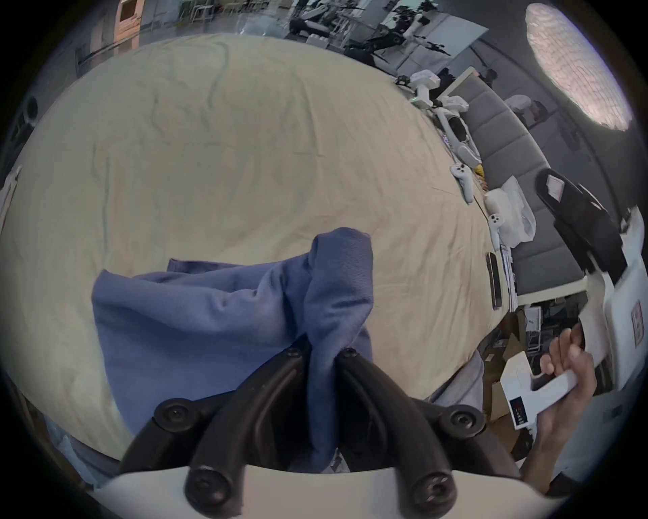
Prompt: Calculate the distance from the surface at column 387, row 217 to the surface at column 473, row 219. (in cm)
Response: 37.9 centimeters

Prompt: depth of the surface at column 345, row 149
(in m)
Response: 0.267 meters

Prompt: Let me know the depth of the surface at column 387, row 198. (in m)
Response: 0.273 meters

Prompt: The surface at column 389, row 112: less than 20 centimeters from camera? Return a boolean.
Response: false

